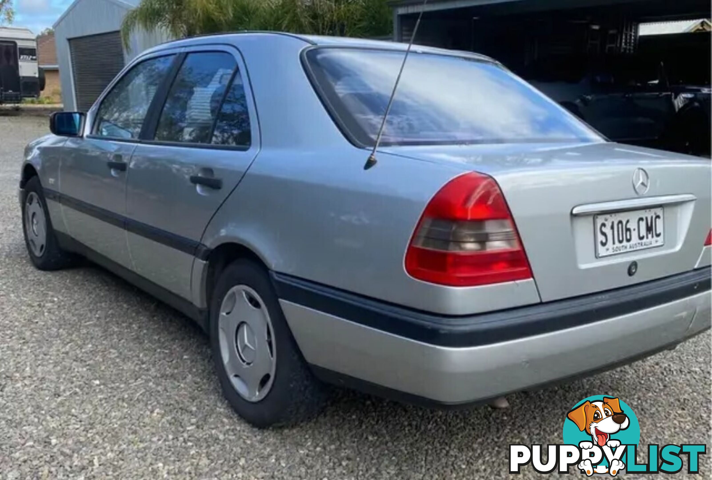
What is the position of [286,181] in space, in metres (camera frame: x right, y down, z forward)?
(-0.26, -0.22, 2.62)

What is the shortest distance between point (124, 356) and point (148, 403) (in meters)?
0.60

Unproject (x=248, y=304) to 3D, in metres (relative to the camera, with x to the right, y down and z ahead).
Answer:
(-0.44, 0.26, 2.87)

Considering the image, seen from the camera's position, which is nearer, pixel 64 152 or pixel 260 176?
pixel 260 176

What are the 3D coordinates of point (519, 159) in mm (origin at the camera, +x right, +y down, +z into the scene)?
(569, -279, 2432)

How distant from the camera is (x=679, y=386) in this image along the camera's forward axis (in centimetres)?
338

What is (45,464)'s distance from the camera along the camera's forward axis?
2625 mm

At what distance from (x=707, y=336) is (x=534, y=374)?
2256 millimetres

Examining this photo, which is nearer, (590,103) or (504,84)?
(504,84)

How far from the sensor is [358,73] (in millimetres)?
2920

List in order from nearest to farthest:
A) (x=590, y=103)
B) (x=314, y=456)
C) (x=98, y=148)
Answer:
1. (x=314, y=456)
2. (x=98, y=148)
3. (x=590, y=103)

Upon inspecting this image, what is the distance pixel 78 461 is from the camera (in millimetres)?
2643

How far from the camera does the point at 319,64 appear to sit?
2.88 metres

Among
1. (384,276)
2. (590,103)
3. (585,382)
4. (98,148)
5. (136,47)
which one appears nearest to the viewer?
(384,276)

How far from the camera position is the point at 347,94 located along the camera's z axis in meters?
2.77

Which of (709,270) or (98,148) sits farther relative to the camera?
(98,148)

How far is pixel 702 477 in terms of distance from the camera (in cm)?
261

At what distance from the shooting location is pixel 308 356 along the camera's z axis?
8.42 ft

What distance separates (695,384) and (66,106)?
83.3 ft

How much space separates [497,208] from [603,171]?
1.58ft

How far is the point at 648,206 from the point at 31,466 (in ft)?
8.02

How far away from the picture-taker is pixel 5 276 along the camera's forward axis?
5.11 meters

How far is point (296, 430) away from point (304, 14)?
11.0 m
